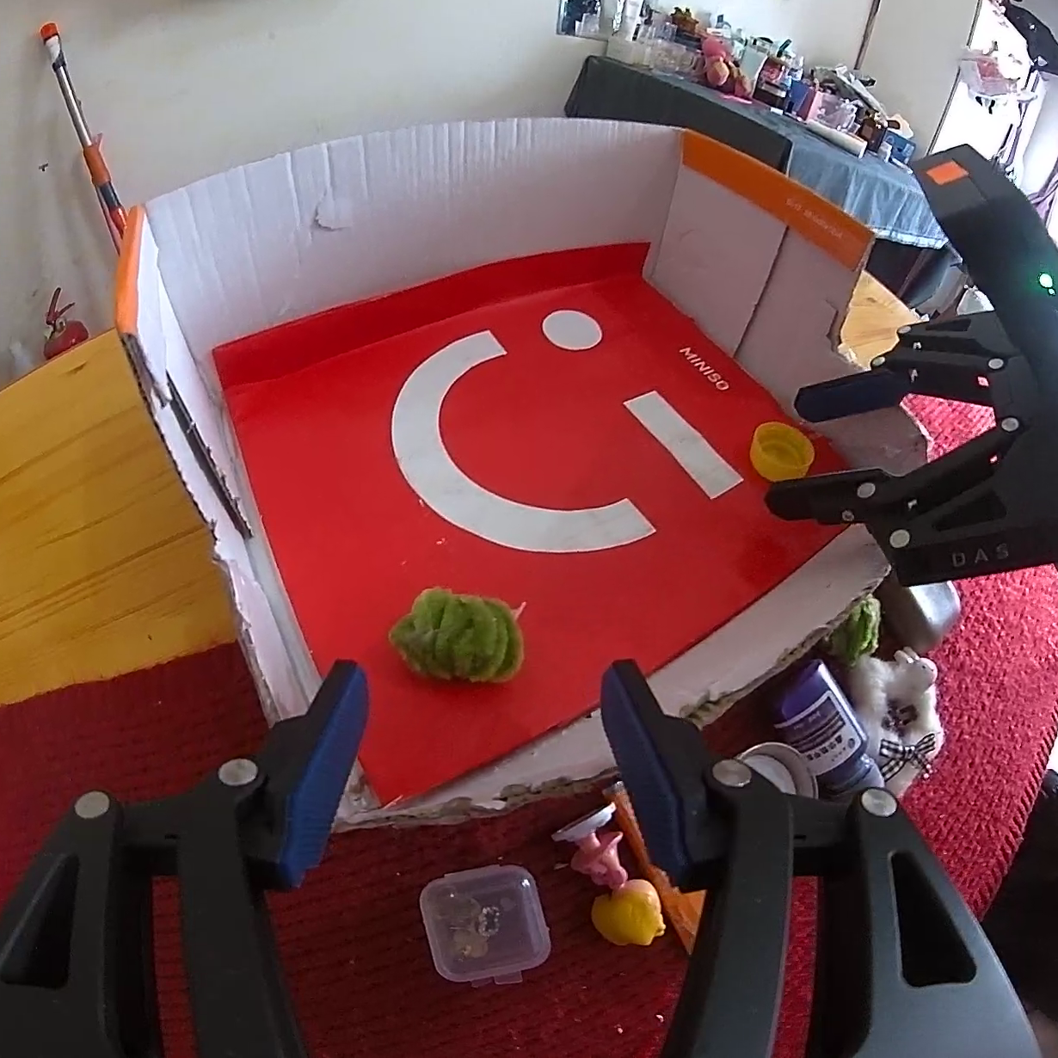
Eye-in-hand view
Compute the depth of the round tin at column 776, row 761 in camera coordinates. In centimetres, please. 15.0
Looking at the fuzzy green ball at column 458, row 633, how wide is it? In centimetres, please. 2.6
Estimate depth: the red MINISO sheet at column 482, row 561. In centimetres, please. 18.6
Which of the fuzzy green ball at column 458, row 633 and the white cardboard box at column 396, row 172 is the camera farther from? white cardboard box
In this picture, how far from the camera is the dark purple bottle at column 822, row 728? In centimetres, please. 13.8
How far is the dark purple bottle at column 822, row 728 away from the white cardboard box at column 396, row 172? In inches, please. 10.5
